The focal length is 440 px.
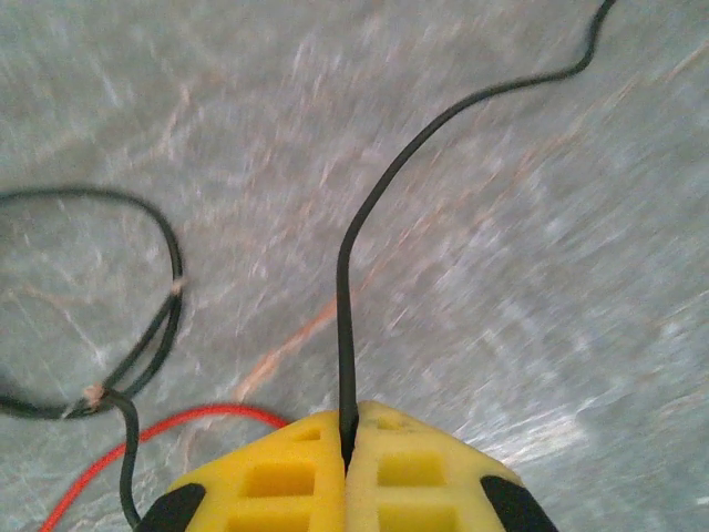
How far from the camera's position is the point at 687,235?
0.167m

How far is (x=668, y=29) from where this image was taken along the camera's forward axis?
6.78 inches

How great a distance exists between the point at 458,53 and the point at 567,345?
118 mm

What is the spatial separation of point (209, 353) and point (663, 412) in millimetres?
169

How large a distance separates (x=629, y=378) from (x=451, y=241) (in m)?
0.085

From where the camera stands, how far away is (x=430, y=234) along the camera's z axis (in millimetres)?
161

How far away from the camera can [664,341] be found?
0.163 m

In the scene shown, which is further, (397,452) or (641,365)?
(641,365)

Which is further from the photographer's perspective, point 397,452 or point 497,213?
point 497,213

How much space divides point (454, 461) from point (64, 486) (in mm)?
146

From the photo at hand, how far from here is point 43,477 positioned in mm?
147

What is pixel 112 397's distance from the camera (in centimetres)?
14.9

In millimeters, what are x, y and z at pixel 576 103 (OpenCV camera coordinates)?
(88, -63, 168)

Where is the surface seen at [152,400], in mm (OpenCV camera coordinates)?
(-69, 47, 151)

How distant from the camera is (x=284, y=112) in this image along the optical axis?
161mm

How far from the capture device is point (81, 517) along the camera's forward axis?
147 millimetres

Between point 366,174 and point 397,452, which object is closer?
point 397,452

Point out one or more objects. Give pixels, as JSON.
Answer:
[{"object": "black cable", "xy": [365, 210]}, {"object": "red cable", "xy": [201, 412]}]
